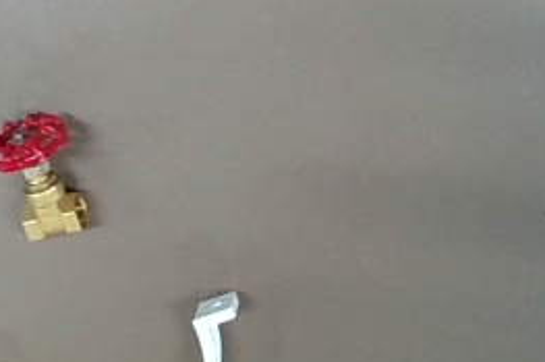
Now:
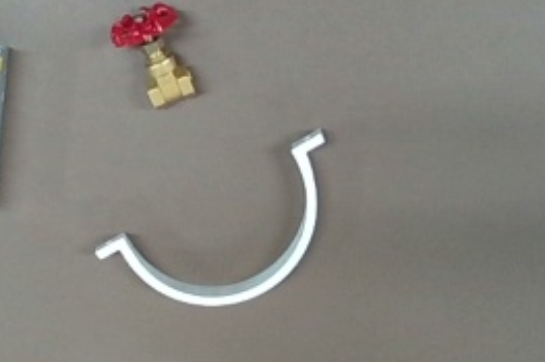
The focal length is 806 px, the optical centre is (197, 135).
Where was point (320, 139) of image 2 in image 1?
[233, 310]
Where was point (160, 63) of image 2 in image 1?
[42, 191]
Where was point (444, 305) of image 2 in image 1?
out of view
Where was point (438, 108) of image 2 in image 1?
[388, 288]
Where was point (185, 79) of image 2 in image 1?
[71, 214]
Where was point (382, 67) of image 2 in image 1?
[326, 228]
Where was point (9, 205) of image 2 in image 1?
out of view
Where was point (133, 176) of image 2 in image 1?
[2, 309]
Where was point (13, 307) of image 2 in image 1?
out of view
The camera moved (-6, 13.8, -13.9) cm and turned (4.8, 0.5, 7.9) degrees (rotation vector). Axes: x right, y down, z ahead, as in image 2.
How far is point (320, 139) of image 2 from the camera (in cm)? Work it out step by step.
In image 1: (233, 310)
Lens distortion: small
With the camera's turn undone = (233, 310) rotated by (-4.8, -0.5, -7.9) degrees = (256, 376)
Disparity in y = 376 - 139 = 237 px
Pixels from centre = 376 - 135 = 241 px
Depth = (focal length · move down - pixels from centre · move ahead) / disparity = (806 · 13.8 - 241 · (-13.9)) / 237 = (11122.8 - (-3349.9)) / 237 = 14472.7 / 237 = 61.1 cm
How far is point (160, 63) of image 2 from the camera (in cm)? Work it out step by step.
In image 1: (42, 191)
Lens distortion: small
With the camera's turn undone = (42, 191) rotated by (-4.8, -0.5, -7.9) degrees = (47, 281)
Disparity in y = 281 - 63 = 218 px
Pixels from centre = 281 - 135 = 146 px
Depth = (focal length · move down - pixels from centre · move ahead) / disparity = (806 · 13.8 - 146 · (-13.9)) / 218 = (11122.8 - (-2029.4)) / 218 = 13152.2 / 218 = 60.3 cm
